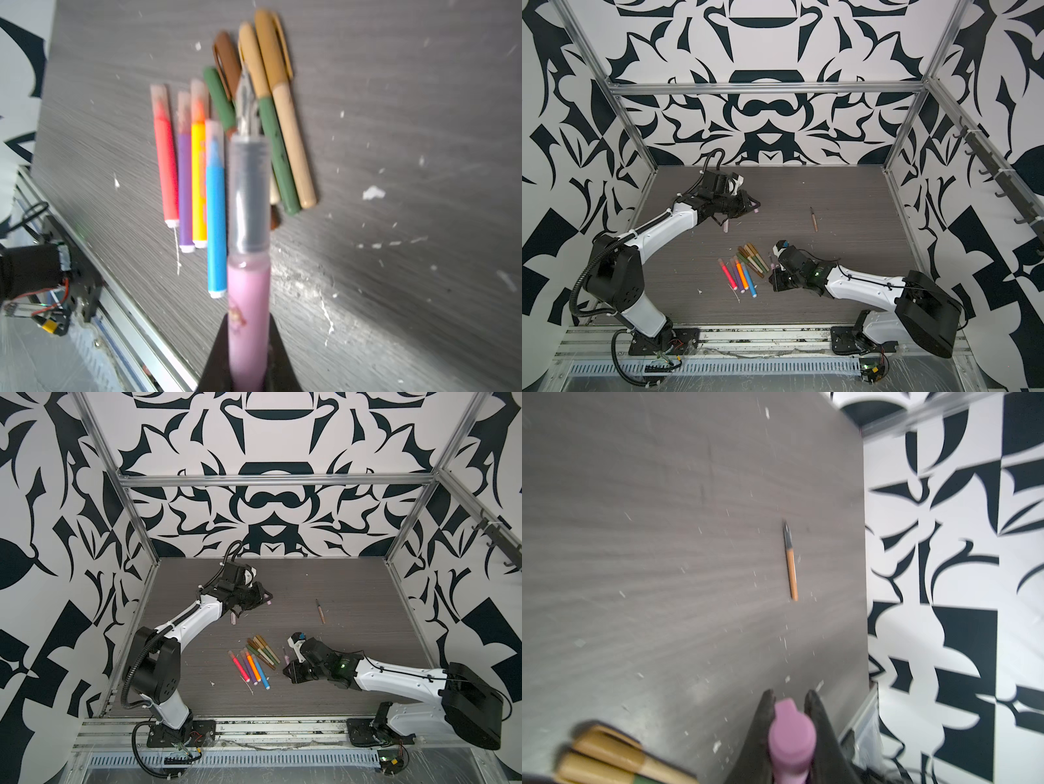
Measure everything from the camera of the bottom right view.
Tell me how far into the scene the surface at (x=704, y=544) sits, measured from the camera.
about 9.8 inches
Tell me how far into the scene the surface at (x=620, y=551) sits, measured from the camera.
about 7.5 inches
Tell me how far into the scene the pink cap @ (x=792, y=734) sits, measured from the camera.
about 2.7 inches
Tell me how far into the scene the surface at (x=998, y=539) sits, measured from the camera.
about 19.4 inches
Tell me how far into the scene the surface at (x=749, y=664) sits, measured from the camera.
about 12.1 inches
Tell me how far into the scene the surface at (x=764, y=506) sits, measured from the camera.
about 12.5 inches
